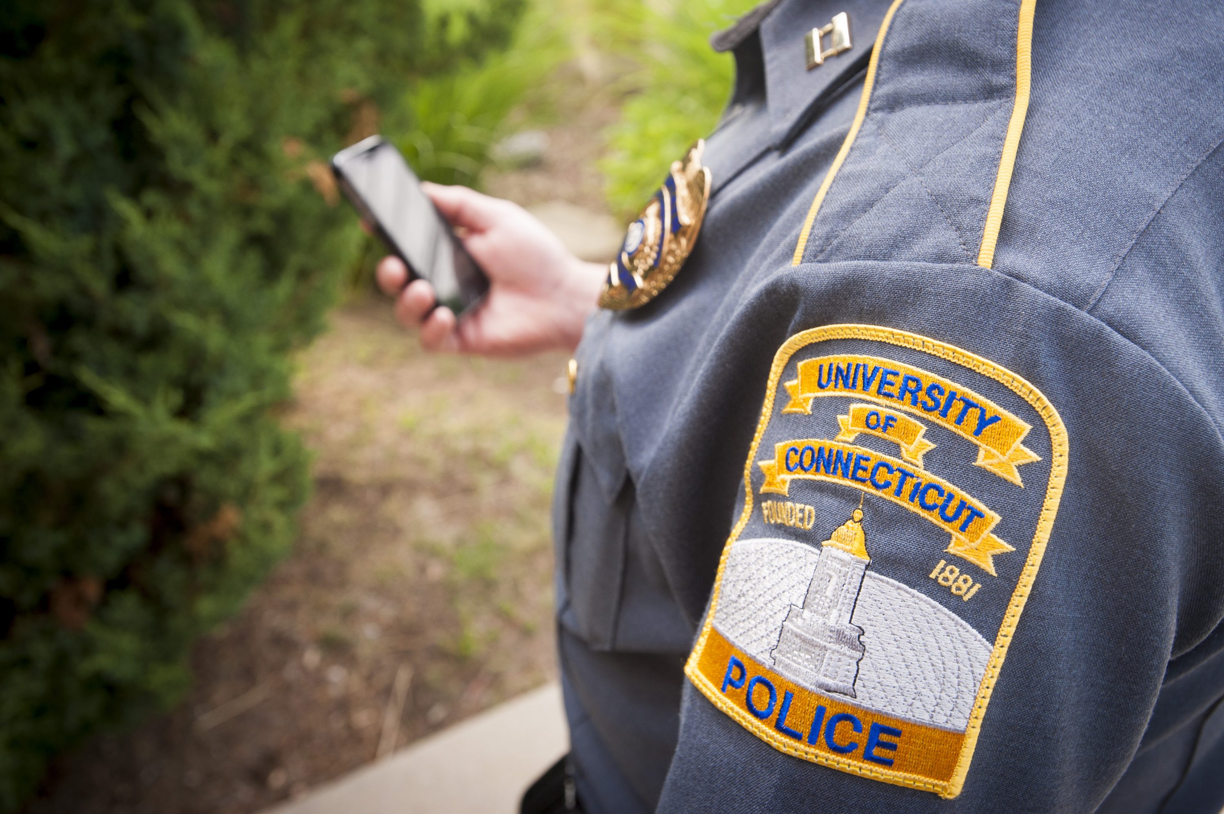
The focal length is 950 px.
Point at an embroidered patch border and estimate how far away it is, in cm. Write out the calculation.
Position in the image: (802, 699)
Opposite edges: (824, 762), (952, 346)
Apparent size = sqrt((952 - 824)^2 + (762 - 346)^2) = 435 px
Real size: about 10.8 cm
Distance from the camera = focal length * real size / apparent size = 950 * 10.8 / 435 = 23.6 cm
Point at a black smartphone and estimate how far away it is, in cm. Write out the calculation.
Position in the image: (408, 220)
Opposite edges: (349, 147), (474, 304)
Apparent size = sqrt((474 - 349)^2 + (304 - 147)^2) = 201 px
Real size: about 11.5 cm
Distance from the camera = focal length * real size / apparent size = 950 * 11.5 / 201 = 54.4 cm
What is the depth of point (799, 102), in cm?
30.1
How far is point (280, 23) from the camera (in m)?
0.715
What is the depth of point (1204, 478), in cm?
22.5
